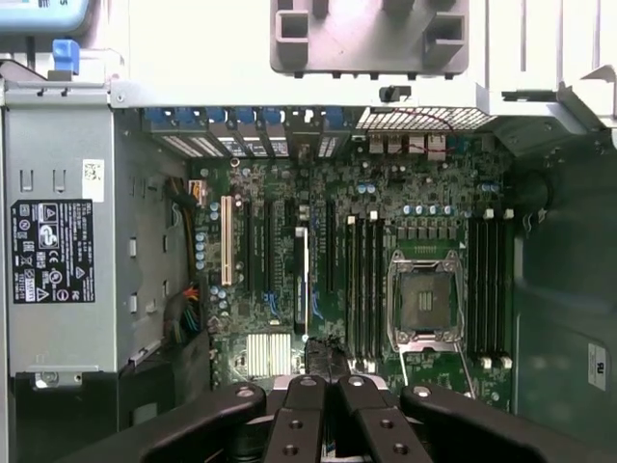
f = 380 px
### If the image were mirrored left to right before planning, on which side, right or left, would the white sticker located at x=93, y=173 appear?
Right.

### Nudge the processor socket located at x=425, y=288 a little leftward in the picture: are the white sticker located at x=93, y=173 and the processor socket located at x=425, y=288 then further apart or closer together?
Closer together.

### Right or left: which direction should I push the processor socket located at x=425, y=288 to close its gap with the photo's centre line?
Left.

